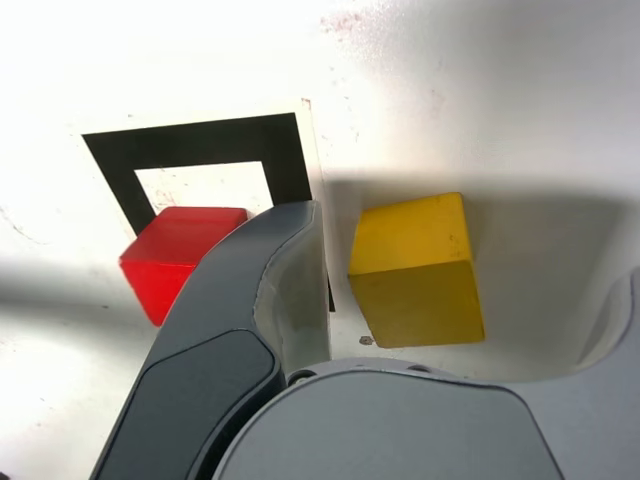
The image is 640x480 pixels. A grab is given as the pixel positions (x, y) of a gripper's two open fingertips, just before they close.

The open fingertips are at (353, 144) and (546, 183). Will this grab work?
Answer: No

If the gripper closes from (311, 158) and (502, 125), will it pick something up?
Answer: No

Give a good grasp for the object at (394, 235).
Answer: [[343, 264], [503, 242]]

